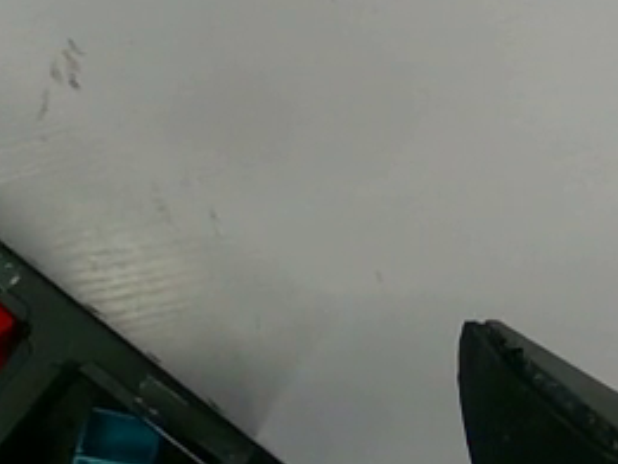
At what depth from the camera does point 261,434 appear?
44.5cm

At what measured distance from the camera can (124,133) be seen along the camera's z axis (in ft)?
1.480

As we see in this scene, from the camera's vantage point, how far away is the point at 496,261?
47.3 centimetres

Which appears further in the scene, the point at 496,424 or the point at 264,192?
the point at 264,192

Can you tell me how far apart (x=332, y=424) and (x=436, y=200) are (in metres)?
0.123

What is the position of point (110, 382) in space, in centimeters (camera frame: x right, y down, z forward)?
(-6.8, 5.1, 31.2)

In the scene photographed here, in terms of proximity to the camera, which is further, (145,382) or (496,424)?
(145,382)

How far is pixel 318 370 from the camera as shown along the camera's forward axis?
0.453 meters

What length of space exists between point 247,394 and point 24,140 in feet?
0.538

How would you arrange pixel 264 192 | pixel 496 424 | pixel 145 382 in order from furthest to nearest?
pixel 264 192 → pixel 145 382 → pixel 496 424

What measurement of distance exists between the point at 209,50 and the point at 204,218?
85mm

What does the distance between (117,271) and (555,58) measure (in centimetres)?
25.0

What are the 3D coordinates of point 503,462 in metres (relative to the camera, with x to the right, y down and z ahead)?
(0.027, 0.032, 0.131)

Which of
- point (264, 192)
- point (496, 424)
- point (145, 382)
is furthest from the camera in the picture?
point (264, 192)

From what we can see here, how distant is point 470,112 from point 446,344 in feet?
0.388

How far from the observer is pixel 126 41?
1.498ft

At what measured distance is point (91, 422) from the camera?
384 mm

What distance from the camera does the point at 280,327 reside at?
1.485 ft

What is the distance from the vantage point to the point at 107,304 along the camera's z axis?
44.1 centimetres

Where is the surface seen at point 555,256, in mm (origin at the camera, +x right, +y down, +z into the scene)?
(123, 12, 478)

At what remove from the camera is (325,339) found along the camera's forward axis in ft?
1.493

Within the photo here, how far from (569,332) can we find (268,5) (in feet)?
0.733
